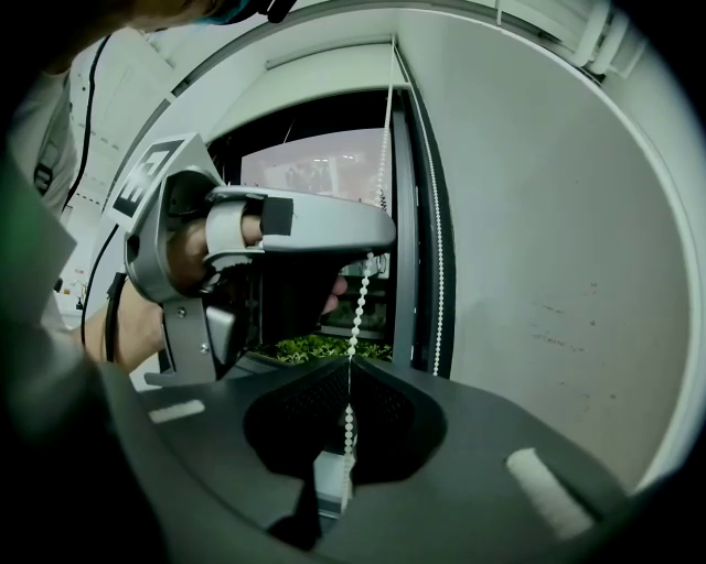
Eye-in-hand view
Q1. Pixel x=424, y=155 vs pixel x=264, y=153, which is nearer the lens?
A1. pixel x=424, y=155

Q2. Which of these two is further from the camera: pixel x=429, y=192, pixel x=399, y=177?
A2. pixel x=399, y=177

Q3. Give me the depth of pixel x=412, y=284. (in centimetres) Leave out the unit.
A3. 26.3

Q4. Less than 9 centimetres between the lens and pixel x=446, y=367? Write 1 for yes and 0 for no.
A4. 0

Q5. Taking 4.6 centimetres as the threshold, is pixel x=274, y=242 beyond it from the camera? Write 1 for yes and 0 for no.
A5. 1

